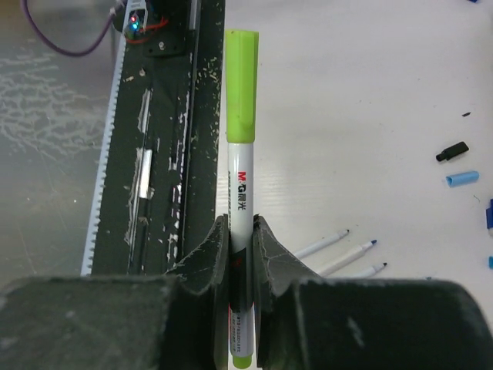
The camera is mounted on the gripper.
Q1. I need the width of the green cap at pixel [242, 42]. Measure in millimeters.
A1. 10 mm.

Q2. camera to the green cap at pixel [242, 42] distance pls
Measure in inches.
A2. 4 in.

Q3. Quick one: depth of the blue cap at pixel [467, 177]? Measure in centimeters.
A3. 34 cm.

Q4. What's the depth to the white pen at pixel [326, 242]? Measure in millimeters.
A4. 345 mm.

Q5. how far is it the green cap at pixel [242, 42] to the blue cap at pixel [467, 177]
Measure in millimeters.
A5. 348 mm.

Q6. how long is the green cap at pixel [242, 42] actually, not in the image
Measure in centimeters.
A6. 4 cm.

